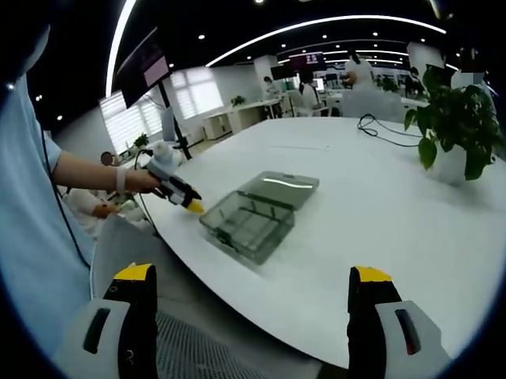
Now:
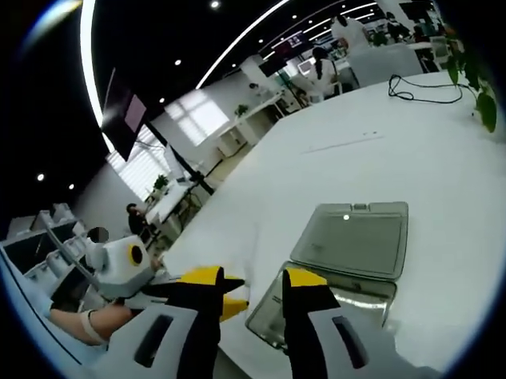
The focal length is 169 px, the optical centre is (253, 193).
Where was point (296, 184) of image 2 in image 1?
[257, 162]
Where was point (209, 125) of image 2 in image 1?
[203, 104]
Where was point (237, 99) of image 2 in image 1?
[239, 89]
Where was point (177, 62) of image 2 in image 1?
[201, 37]
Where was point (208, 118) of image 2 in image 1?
[205, 97]
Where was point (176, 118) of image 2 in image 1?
[176, 87]
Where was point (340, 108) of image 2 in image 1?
[315, 126]
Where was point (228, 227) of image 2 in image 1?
[199, 179]
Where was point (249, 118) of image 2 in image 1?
[242, 111]
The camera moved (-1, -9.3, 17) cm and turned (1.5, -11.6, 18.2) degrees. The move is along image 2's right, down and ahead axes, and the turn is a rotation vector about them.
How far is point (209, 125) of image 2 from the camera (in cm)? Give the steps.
In image 1: (203, 104)
Lens distortion: too large to triangulate
Depth by eye ≈ 474.1 cm
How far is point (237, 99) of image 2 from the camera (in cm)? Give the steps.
In image 1: (239, 89)
Lens distortion: too large to triangulate
Depth by eye ≈ 517.5 cm
